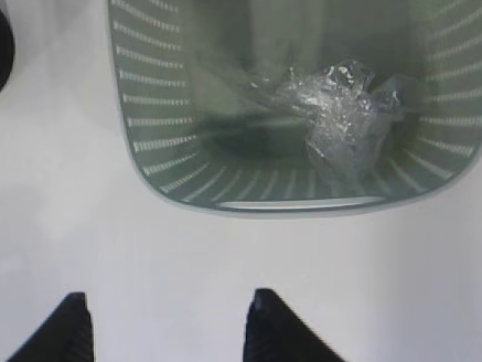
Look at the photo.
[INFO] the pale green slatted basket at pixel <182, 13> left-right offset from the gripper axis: 1.4 cm right
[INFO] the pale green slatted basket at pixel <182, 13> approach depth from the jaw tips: 23.5 cm
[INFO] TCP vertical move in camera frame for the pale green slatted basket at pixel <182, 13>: Up
